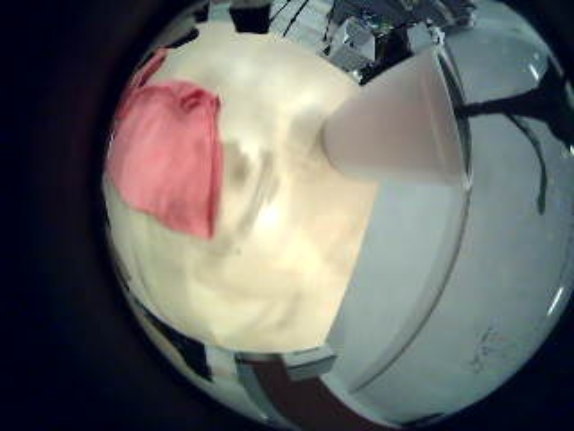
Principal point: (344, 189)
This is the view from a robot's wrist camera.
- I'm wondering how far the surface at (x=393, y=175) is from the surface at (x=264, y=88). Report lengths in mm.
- 251 mm
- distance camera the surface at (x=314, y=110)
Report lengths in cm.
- 23.0 cm
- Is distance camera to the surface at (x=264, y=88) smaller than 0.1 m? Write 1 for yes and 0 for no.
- 0
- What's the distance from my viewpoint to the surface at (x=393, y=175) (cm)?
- 16.0 cm
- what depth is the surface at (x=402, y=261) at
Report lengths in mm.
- 610 mm
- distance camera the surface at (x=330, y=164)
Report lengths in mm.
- 253 mm
